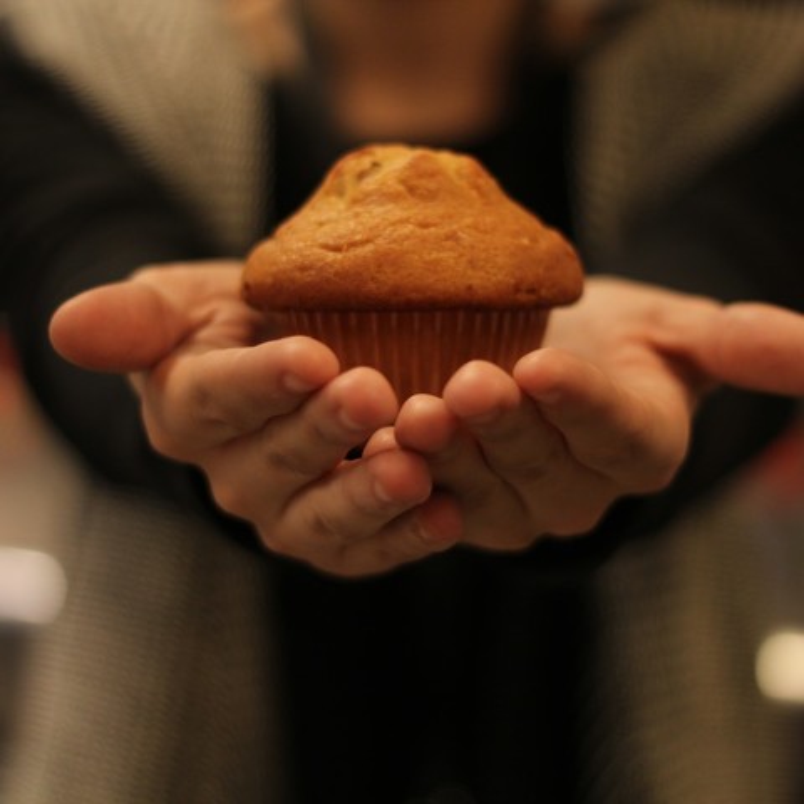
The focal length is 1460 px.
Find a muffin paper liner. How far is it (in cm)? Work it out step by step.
Location: (422, 342)
Opposite edges: (282, 325), (540, 342)
Size in the image = √((540 − 282)² + (342 − 325)²) = 259 px
Real size ≈ 5.8 cm
Distance from the camera = focal length × real size ÷ size in the image = 1460 × 5.8 ÷ 259 = 32.7 cm
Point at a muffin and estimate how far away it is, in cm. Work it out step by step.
Location: (414, 268)
Opposite edges: (250, 255), (582, 278)
Size in the image = √((582 − 250)² + (278 − 255)²) = 333 px
Real size ≈ 7.4 cm
Distance from the camera = focal length × real size ÷ size in the image = 1460 × 7.4 ÷ 333 = 32.4 cm
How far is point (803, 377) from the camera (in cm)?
30.5
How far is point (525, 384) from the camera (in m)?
0.264
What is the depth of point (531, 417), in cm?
27.2
